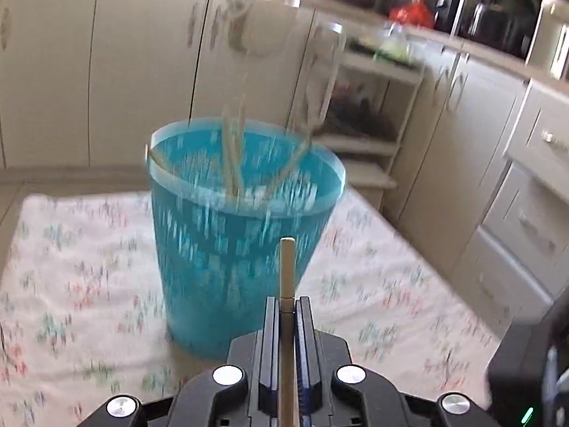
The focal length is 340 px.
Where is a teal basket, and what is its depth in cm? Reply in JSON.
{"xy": [217, 244], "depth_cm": 18.5}
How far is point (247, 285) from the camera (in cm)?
20.6
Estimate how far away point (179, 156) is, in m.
0.241
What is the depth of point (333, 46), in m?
0.947
